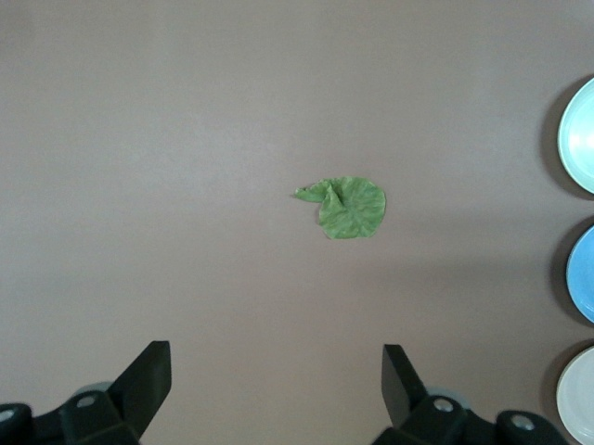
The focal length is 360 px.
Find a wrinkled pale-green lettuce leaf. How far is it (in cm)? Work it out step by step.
Location: (354, 203)
Edge pixels: (338, 178), (343, 239)
Apparent size = sqrt((343 - 338)^2 + (239 - 178)^2) = 61 px
Real size ≈ 10.2 cm
Depth = focal length * real size / apparent size = 360 * 10.2 / 61 = 60.2 cm
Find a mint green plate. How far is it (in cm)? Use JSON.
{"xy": [576, 127], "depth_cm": 55.2}
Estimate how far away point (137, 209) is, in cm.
62.9
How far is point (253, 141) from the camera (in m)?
0.602
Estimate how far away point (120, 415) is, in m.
0.107
